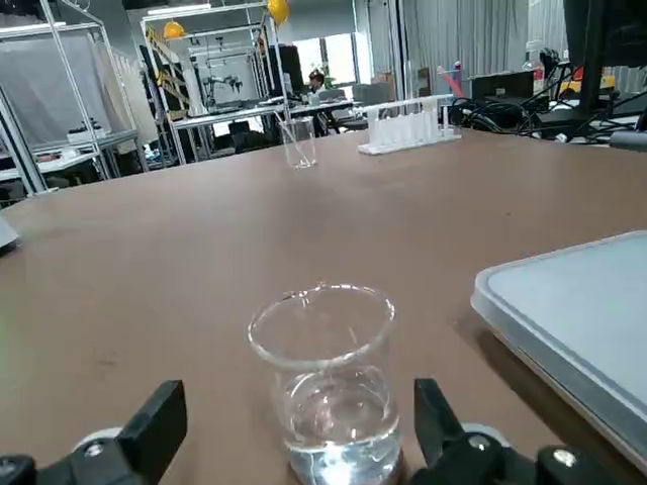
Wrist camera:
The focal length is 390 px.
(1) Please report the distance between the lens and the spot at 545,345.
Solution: about 17.4 centimetres
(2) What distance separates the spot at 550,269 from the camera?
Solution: about 22.6 centimetres
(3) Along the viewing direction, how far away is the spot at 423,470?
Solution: about 7.9 centimetres
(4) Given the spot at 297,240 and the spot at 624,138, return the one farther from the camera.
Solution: the spot at 624,138
